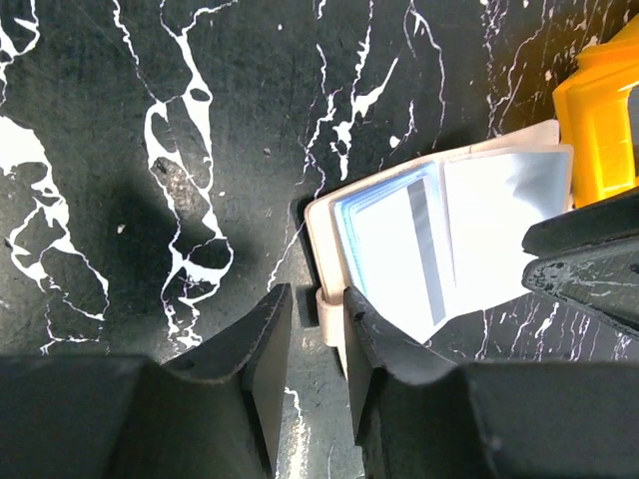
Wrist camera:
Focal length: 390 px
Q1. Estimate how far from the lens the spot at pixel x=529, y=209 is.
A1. 208 millimeters

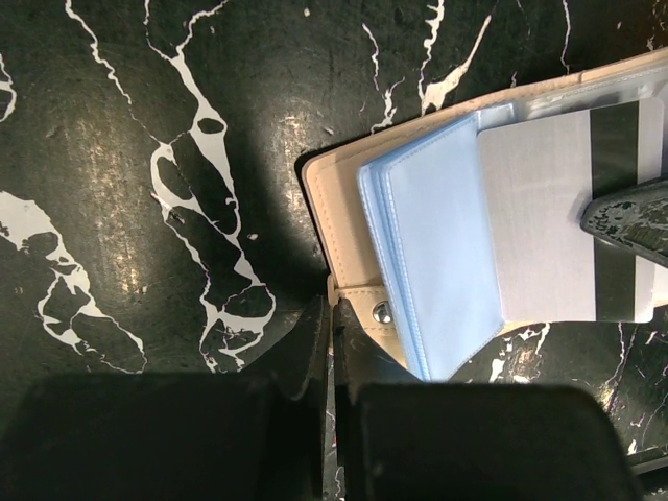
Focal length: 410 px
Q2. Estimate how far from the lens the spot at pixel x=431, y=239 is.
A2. 133 millimeters

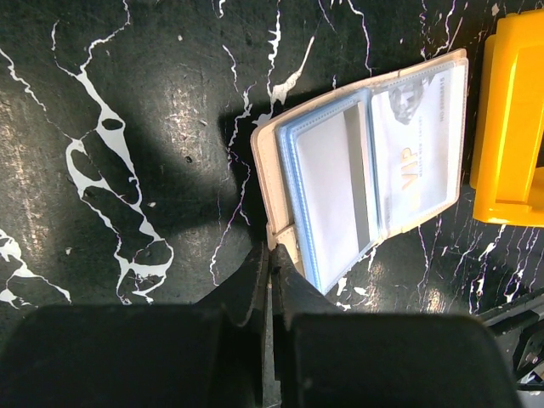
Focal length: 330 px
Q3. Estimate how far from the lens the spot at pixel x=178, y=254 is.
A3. 162 millimeters

